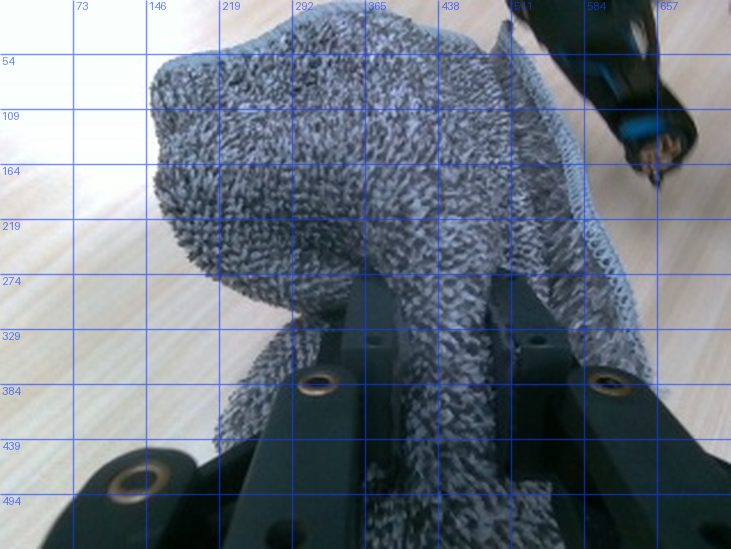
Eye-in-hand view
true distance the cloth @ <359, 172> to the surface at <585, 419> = 5.1cm
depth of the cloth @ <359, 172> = 8.4cm
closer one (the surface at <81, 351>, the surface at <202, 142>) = the surface at <202, 142>
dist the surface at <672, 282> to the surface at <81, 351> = 27.8cm
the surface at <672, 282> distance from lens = 24.2cm
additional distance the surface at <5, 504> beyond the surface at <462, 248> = 10.8cm
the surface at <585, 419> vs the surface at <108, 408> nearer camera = the surface at <585, 419>
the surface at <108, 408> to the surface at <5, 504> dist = 4.5cm
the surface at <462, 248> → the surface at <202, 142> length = 5.4cm
